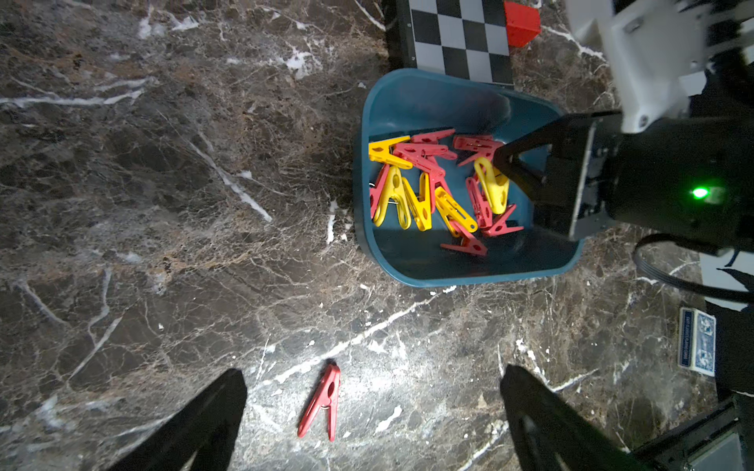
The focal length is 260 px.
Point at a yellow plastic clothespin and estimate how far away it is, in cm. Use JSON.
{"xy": [491, 190], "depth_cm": 24.5}
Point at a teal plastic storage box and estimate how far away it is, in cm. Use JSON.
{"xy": [424, 93], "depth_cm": 23.8}
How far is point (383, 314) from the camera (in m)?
0.260
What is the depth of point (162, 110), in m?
0.208
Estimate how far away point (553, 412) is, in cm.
7.1
